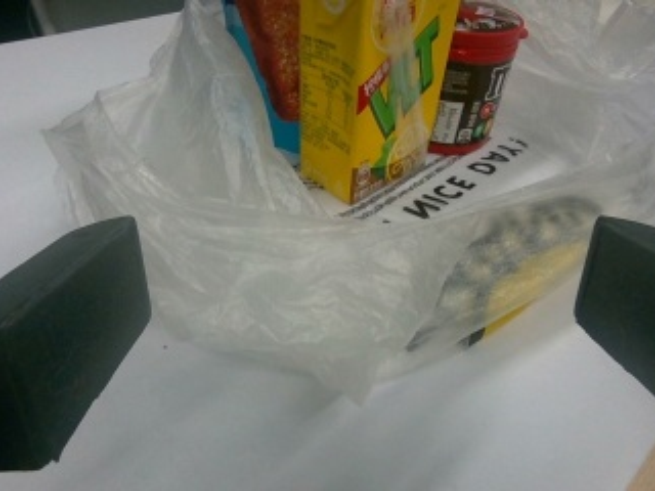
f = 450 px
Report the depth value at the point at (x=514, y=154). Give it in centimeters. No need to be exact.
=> approximately 28 centimeters
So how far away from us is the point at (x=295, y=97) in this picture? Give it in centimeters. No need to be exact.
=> approximately 24 centimeters
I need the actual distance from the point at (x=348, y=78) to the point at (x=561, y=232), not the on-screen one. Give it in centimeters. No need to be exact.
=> approximately 12 centimeters
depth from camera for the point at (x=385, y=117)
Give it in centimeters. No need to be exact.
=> approximately 21 centimeters
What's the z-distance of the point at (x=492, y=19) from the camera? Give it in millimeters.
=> approximately 238 millimeters
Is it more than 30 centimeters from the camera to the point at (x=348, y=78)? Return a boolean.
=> false
